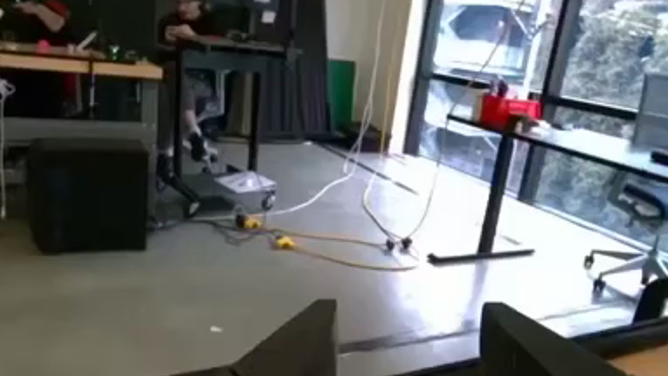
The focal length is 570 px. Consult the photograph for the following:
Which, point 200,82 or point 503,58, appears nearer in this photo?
point 200,82

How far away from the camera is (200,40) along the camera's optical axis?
3153 millimetres

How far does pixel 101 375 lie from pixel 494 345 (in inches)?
75.15

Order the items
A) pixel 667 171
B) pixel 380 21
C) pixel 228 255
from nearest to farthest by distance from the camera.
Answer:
pixel 667 171, pixel 228 255, pixel 380 21

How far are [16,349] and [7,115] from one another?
4.010 feet

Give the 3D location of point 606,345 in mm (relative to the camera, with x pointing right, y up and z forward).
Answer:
(251, -145, 499)

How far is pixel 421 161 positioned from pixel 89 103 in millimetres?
3215

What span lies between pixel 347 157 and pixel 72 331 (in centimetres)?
341.6

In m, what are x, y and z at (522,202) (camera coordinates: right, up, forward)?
(1.466, -0.118, 4.309)

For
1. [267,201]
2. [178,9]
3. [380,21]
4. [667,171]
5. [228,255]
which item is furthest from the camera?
[380,21]

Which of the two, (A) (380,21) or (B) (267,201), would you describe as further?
(A) (380,21)

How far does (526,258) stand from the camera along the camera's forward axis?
10.609 ft

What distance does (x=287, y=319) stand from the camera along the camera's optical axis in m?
2.23

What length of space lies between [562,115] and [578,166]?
0.43m

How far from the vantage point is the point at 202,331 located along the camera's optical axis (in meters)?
2.07

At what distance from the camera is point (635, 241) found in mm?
3524

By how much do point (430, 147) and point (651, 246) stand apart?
225.8 cm

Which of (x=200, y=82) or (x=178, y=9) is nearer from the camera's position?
(x=178, y=9)

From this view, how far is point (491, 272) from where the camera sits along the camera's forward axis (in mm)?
2963

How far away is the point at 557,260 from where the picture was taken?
3258mm

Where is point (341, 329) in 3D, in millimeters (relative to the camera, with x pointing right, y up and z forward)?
(34, -563, 2201)

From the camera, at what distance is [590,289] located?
9.438 feet

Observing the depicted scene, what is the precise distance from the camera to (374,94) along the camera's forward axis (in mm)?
5381
